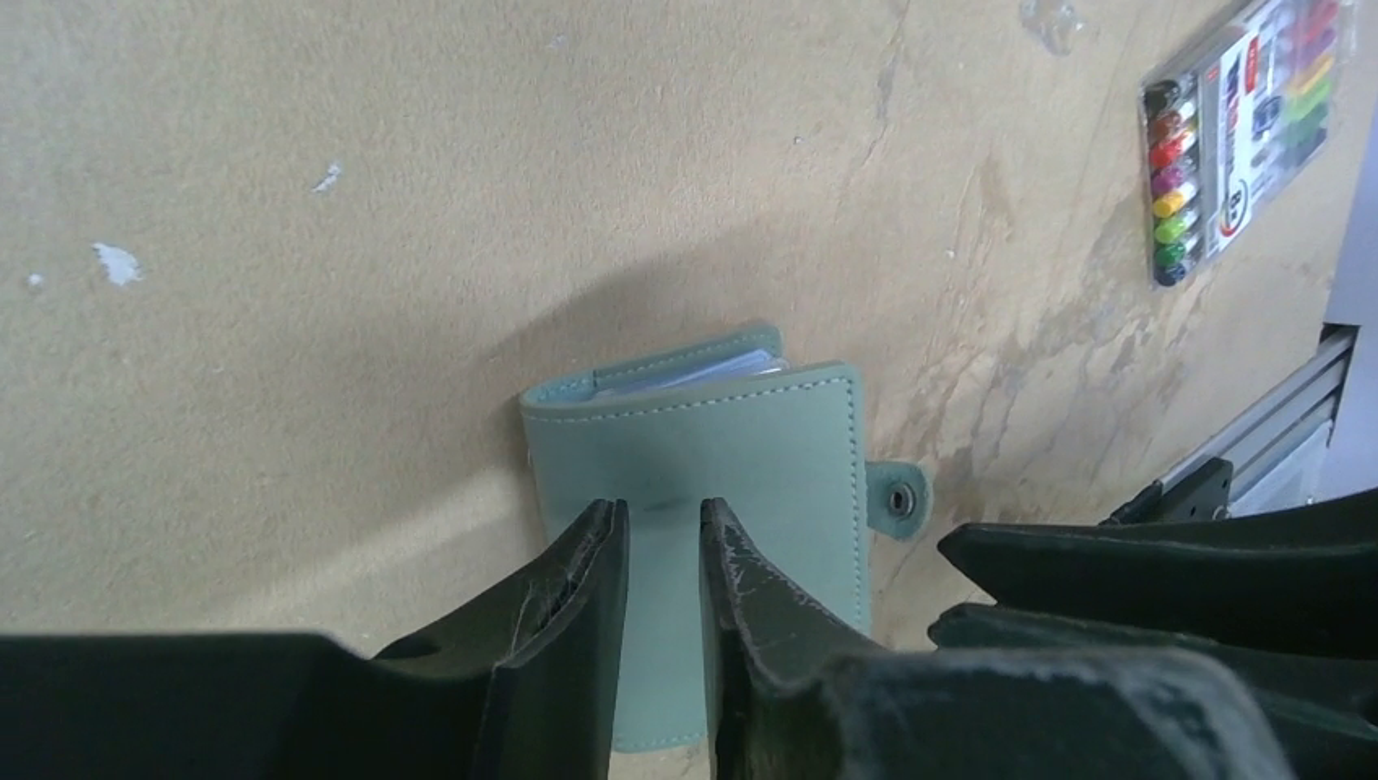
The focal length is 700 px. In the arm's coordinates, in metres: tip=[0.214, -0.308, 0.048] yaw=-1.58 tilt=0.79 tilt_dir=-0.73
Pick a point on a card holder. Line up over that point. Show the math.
Card holder: pixel (753, 439)
Going straight down, the gripper lands at: (645, 502)
Offset right in the image ≈ 0.021 m
Offset up in the image ≈ 0.014 m
Image right, in the arm's axes = (cos(yaw), sin(yaw)) = (cos(-1.58), sin(-1.58)) = (-0.009, -1.000)
Image up, in the arm's axes = (-sin(yaw), cos(yaw)) = (1.000, -0.009)
Move = offset right · image right + offset up · image up = 0.021 · (-0.009, -1.000) + 0.014 · (1.000, -0.009) = (0.014, -0.021) m
New position = tip + move = (0.214, -0.308) + (0.014, -0.021) = (0.228, -0.329) m
Length of the move = √(0.014² + (-0.021)²) = 0.025 m
Lined up already (within 0.02 m)? 0.025 ≥ 0.02, so no
